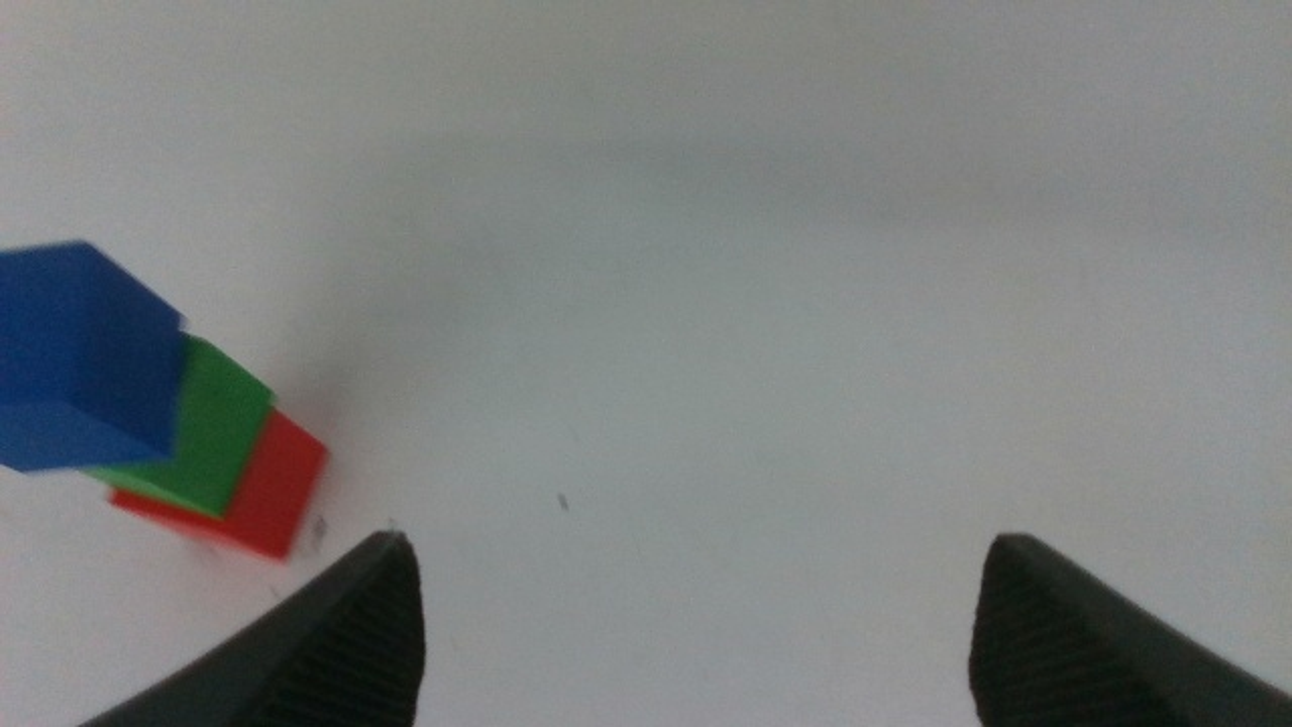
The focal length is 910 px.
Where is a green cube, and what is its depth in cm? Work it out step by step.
Location: (227, 400)
Endpoints: (152, 496), (246, 369)
Size in pixels = sqrt((246 - 152)^2 + (496 - 369)^2) = 158 px
Physical size: about 5.2 cm
Depth = focal length * physical size / size in pixels = 910 * 5.2 / 158 = 29.9 cm
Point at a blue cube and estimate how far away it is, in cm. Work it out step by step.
Location: (91, 340)
Endpoints: (91, 245), (91, 465)
Size in pixels = 465 - 245 = 220 px
Physical size: about 6.5 cm
Depth = focal length * physical size / size in pixels = 910 * 6.5 / 220 = 26.9 cm
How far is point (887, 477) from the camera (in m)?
0.380
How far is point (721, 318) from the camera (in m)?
0.418
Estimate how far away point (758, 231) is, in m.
0.438
